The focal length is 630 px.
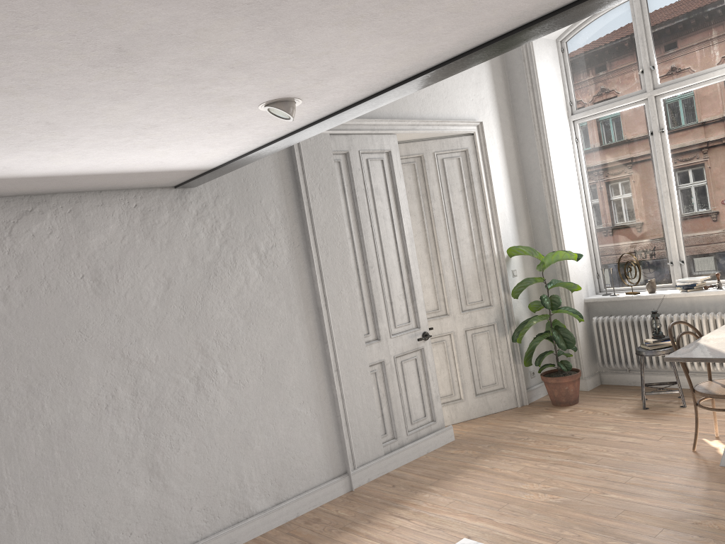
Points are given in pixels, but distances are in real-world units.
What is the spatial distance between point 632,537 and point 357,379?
90.4 inches

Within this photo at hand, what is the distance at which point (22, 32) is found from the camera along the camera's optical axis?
1.50 metres

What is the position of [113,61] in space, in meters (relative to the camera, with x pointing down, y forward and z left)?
(-0.61, 1.79, 0.71)

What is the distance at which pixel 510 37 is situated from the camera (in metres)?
2.14

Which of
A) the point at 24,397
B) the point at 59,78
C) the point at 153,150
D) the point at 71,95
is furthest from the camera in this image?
the point at 24,397

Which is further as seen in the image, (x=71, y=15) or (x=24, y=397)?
(x=24, y=397)

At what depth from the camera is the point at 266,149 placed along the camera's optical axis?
3.37 m

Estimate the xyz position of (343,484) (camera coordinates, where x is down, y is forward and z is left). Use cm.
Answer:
(160, 486, 15)

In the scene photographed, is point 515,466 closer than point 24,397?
No

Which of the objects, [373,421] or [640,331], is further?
[640,331]

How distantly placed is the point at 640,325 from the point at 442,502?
3085 millimetres

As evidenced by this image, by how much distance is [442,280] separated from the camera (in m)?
6.20

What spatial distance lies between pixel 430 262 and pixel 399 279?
0.74m

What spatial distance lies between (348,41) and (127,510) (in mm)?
3178

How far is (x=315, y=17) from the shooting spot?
1.71 meters

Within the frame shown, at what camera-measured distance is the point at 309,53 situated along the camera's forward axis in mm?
1997

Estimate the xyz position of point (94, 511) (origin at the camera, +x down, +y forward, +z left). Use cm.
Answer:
(138, 371, 158)

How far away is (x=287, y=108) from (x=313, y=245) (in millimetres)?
2426

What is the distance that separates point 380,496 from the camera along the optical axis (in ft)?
15.4

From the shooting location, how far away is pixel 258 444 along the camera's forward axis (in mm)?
4446

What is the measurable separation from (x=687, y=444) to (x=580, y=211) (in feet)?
9.44

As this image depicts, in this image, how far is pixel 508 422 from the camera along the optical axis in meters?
5.96

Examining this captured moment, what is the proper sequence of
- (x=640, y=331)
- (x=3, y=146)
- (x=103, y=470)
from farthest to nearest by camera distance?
(x=640, y=331)
(x=103, y=470)
(x=3, y=146)
